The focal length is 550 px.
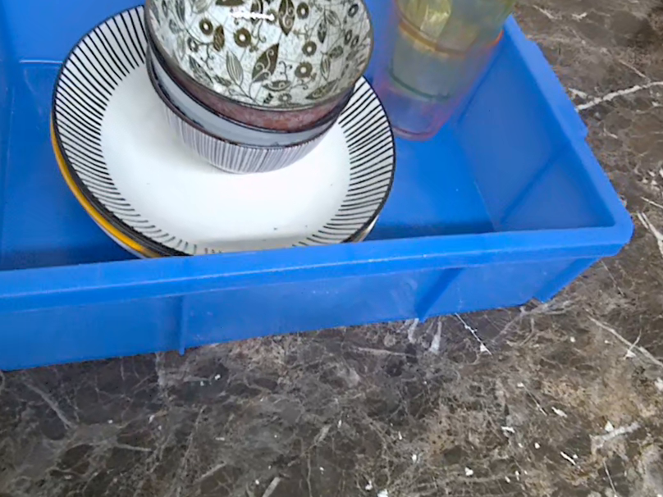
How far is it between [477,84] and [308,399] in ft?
0.866

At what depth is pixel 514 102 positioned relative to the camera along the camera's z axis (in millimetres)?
398

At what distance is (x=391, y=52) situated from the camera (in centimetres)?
39.4

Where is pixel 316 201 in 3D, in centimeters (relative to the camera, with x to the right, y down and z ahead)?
(-1.0, -2.8, 35.3)

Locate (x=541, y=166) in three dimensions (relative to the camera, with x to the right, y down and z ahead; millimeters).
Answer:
(143, -52, 374)

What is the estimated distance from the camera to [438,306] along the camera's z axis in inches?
14.08

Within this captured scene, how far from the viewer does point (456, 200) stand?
0.426m

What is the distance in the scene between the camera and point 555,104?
36.6cm

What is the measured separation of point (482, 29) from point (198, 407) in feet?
0.928

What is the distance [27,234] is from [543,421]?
33.4cm

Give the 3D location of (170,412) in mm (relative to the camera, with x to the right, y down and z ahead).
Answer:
(-87, 82, 299)

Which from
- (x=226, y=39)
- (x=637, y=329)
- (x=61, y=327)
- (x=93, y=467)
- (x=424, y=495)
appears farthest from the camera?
(x=637, y=329)

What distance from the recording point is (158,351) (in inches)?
12.34

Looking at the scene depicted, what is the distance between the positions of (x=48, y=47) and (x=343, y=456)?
0.324 meters

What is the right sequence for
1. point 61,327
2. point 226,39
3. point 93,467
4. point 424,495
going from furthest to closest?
1. point 226,39
2. point 424,495
3. point 93,467
4. point 61,327

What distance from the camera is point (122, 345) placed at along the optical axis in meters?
0.290

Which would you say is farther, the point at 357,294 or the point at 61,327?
the point at 357,294

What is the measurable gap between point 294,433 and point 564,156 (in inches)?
9.15

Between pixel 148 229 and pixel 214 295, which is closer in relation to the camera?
pixel 214 295

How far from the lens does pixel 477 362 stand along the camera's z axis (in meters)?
0.363

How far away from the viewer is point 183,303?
0.257 metres

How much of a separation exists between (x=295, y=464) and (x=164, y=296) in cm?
11.7
